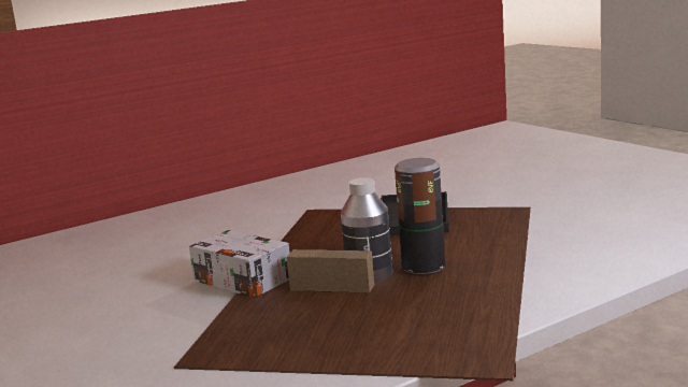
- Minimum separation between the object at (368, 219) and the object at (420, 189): 12 mm
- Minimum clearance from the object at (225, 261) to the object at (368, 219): 66 mm
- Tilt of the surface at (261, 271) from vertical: 0 deg
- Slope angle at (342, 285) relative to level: 90 deg
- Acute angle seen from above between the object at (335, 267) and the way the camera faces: 72 deg
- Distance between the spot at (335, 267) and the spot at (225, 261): 136 mm
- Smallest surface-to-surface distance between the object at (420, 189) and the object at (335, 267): 47 mm
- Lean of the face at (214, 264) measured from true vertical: 0 deg
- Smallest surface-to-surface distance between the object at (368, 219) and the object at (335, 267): 6 mm
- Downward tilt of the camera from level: 17 deg
